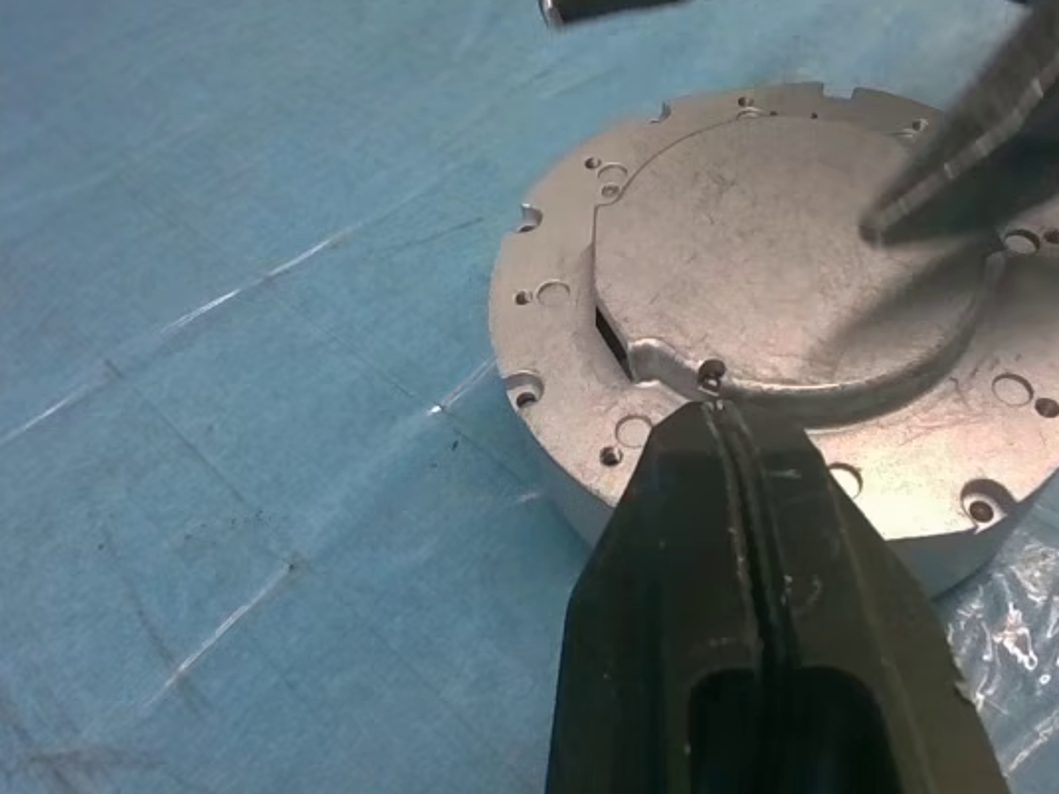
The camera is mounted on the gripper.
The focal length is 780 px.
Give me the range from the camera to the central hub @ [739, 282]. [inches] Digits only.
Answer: 4.4
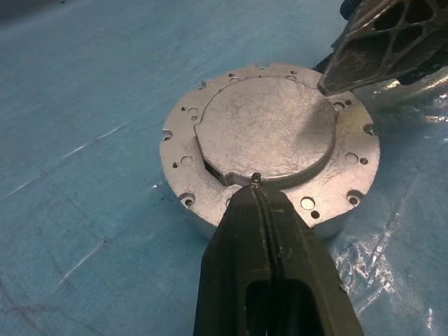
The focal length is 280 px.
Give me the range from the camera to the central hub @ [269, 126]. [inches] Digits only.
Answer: 4.7
